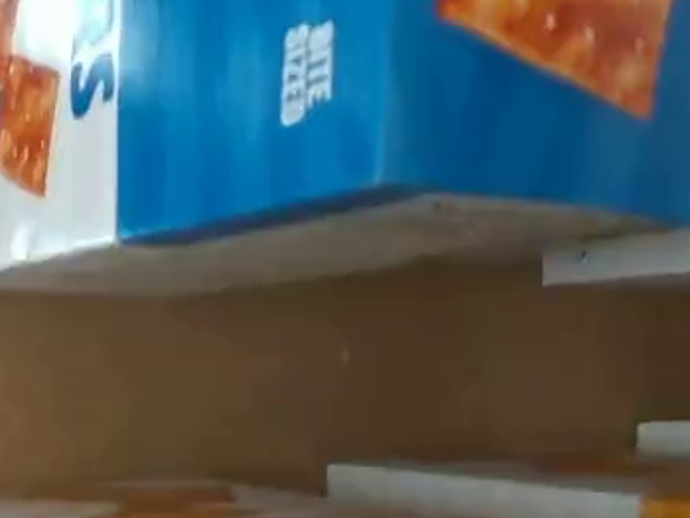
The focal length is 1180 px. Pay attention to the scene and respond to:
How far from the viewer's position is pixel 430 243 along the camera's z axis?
20.8 centimetres

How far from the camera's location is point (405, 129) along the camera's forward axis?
142 millimetres

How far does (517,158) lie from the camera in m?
0.148

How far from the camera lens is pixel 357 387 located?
393 mm

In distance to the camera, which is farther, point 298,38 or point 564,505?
point 564,505

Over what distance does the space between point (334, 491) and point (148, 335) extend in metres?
0.080

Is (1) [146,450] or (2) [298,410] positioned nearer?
(1) [146,450]

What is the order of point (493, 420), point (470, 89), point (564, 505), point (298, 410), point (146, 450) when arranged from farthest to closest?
point (493, 420), point (298, 410), point (146, 450), point (564, 505), point (470, 89)

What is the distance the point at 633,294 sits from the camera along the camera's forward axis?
1.541 ft

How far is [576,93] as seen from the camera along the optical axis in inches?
6.01

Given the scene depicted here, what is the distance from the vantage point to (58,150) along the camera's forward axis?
231 millimetres

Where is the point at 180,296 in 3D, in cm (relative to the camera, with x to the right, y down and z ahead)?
(-5.0, 1.1, 36.0)

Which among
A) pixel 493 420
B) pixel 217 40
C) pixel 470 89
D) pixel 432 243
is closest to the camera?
pixel 470 89

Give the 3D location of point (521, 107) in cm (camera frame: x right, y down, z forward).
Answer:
(2.2, -1.9, 14.9)

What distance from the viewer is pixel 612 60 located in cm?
15.6

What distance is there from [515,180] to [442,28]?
2.1 centimetres

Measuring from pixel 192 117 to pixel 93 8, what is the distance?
1.94 inches

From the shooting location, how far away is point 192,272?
26.7cm

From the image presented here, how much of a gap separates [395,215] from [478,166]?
0.081 feet

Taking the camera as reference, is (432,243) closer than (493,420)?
Yes

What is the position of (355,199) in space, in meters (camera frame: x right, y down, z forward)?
(0.001, -0.008, 0.154)

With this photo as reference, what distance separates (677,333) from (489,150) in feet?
1.162

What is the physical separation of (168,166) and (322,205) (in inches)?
1.65
